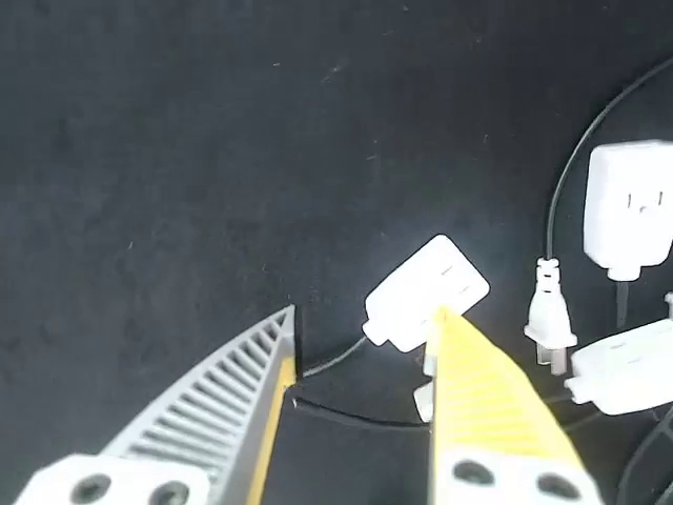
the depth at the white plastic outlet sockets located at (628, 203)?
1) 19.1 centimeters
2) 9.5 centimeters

1)

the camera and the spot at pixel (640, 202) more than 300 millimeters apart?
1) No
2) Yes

1)

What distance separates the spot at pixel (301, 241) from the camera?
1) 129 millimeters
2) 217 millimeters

2)

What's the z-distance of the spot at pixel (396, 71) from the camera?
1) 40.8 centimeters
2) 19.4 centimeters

2)

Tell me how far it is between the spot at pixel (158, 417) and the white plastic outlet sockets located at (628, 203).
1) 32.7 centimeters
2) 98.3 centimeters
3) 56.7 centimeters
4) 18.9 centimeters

4)

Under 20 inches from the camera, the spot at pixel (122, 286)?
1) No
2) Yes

2)

